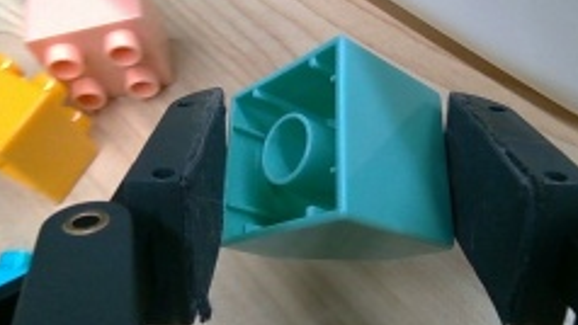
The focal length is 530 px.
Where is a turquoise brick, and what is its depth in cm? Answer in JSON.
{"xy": [355, 217], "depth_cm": 8.3}
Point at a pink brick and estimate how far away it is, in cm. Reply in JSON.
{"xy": [95, 30], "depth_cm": 13.7}
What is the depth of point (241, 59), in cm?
16.6
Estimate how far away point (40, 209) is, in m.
0.14
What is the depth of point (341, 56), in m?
0.09
